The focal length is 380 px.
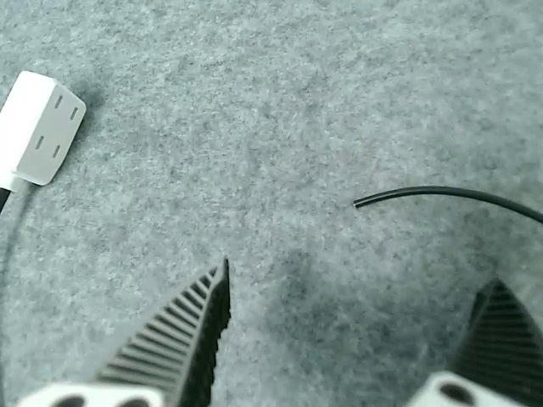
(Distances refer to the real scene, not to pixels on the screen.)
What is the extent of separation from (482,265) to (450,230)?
1.7 centimetres

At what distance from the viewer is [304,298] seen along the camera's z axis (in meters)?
0.153

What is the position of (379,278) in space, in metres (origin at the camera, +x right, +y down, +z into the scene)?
(0.044, 0.029, 0.152)

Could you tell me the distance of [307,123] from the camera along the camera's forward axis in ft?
0.593

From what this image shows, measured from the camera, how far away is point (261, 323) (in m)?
0.153

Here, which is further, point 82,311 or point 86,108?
point 86,108

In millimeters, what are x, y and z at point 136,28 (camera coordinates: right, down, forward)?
(-76, -101, 219)

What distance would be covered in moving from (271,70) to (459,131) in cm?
9.3

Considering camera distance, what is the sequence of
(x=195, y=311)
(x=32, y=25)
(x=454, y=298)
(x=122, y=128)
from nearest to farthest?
(x=195, y=311), (x=454, y=298), (x=122, y=128), (x=32, y=25)

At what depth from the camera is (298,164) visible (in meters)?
0.174

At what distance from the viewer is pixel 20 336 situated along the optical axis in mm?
166

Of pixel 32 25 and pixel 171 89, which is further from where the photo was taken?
pixel 32 25

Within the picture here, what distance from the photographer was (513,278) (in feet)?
0.474

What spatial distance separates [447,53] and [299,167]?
91mm

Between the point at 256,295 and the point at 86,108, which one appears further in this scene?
the point at 86,108

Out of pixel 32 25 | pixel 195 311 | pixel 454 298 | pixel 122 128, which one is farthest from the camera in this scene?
pixel 32 25

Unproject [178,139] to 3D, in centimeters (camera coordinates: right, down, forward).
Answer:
(-4.5, -3.2, 18.9)

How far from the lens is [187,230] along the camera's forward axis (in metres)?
0.172

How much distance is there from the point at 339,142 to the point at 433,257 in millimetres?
64

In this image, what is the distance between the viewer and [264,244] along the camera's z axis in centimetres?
16.4

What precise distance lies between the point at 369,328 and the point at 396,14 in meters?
0.155

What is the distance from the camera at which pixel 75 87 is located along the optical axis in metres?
0.211

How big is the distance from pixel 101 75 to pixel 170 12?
0.053m
